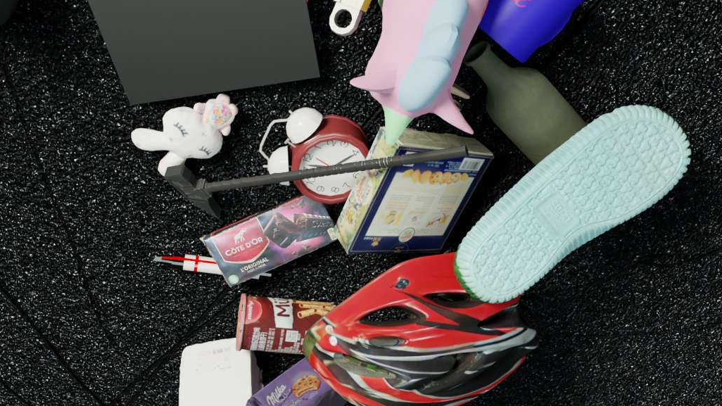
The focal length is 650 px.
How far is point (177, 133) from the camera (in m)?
0.688
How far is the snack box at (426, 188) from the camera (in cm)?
72.7
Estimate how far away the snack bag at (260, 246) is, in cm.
78.0
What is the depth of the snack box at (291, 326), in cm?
82.5
